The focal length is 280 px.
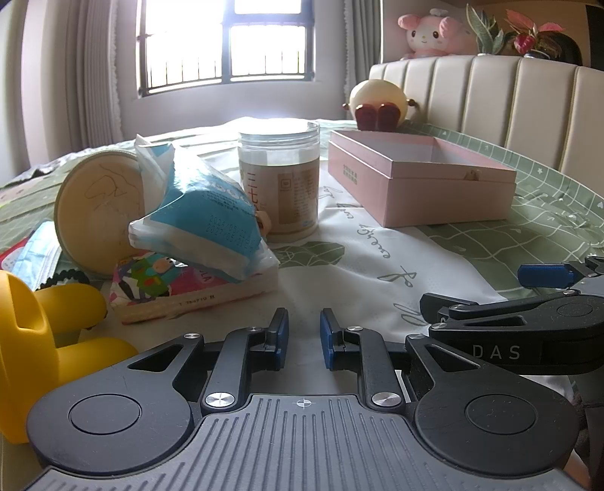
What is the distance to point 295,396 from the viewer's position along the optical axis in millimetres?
63

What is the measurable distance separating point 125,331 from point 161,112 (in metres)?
2.216

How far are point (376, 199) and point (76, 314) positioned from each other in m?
0.277

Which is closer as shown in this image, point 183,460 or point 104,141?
point 183,460

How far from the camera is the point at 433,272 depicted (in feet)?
0.664

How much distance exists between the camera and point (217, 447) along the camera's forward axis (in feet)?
0.145

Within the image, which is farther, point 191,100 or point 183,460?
point 191,100

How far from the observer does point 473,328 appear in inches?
3.90

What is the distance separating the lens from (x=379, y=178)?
0.868 feet

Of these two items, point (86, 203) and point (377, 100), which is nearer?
point (86, 203)

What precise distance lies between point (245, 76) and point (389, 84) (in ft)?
4.790

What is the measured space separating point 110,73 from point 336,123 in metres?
1.823

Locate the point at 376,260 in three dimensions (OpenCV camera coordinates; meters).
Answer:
(0.058, 0.009, 0.219)

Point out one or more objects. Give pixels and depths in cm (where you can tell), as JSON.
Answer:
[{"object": "blue face mask", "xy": [42, 249]}, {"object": "blue-and-white tissue pack", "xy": [200, 215], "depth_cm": 13.1}, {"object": "colourful flat tissue pack", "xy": [177, 287], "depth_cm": 16.2}, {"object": "round tan pouch", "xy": [98, 208], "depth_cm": 16.8}, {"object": "yellow plastic toy", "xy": [45, 340]}]

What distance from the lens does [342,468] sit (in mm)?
40

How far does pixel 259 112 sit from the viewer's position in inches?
78.26

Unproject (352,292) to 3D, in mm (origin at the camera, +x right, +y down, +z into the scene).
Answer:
(34, 30, 187)

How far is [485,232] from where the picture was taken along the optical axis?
26.1 centimetres
